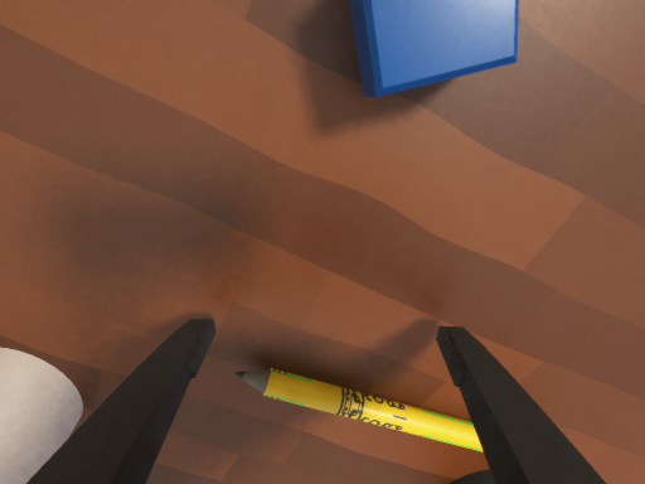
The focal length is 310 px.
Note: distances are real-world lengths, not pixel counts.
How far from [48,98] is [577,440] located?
0.223 metres

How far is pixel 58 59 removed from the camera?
0.077 metres

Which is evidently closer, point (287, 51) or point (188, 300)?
point (287, 51)

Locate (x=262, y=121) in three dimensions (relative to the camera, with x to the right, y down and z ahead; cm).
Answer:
(-1.6, -3.2, 8.2)

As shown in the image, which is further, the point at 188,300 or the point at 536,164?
the point at 188,300

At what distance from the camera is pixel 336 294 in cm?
10.4

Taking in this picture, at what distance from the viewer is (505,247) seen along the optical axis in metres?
0.096

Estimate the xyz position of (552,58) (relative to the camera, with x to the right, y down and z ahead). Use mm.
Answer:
(55, -44, 74)

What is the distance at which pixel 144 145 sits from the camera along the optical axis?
0.085 meters

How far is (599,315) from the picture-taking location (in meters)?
0.106

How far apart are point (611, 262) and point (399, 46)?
0.318 feet

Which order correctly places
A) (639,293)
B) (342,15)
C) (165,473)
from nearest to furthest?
(342,15), (639,293), (165,473)

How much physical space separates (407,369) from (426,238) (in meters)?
0.054

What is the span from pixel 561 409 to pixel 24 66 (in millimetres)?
208

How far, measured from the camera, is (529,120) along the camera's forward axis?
3.16 inches

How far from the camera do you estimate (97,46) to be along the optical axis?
75 mm

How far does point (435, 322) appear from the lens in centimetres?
10.8

